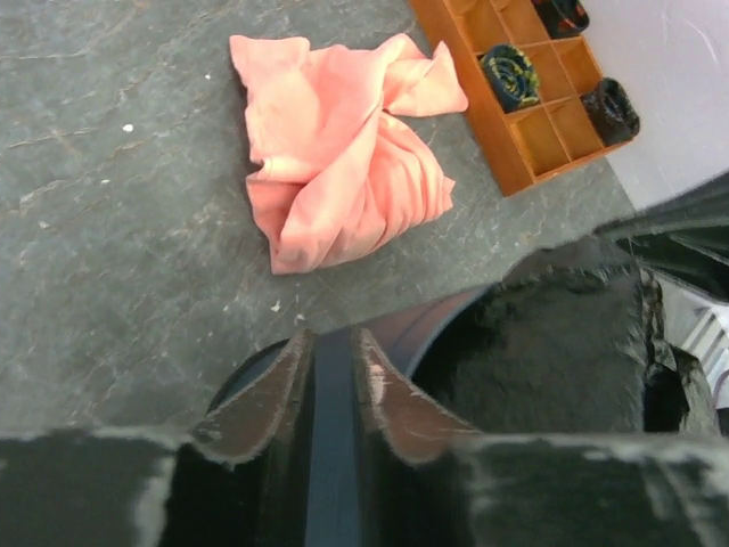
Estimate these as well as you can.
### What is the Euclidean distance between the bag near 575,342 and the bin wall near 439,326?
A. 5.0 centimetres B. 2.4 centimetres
A

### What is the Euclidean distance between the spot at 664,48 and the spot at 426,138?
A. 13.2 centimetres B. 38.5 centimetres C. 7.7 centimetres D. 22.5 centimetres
B

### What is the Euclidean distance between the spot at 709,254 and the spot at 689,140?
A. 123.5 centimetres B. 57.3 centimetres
B

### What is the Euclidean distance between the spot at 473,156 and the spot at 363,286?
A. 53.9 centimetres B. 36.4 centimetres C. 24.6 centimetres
C

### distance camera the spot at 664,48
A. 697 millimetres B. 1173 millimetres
A

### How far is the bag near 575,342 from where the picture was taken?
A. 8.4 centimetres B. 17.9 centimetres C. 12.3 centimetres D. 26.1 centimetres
B

